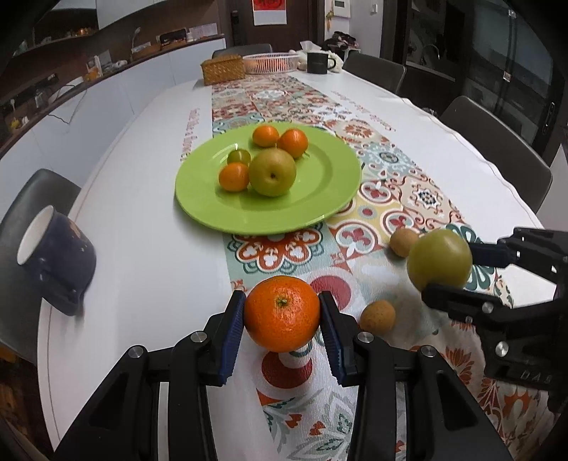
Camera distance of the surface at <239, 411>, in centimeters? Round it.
12 centimeters or so.
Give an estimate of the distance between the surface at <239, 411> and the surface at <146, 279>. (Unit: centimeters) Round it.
About 14 centimeters.
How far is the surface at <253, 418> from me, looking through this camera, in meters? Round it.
It's roughly 0.11 meters from the lens.
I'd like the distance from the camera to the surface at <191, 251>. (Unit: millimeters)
196 millimeters from the camera.
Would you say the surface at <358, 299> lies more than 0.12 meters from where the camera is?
Yep
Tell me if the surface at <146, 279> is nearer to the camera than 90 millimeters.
Nope
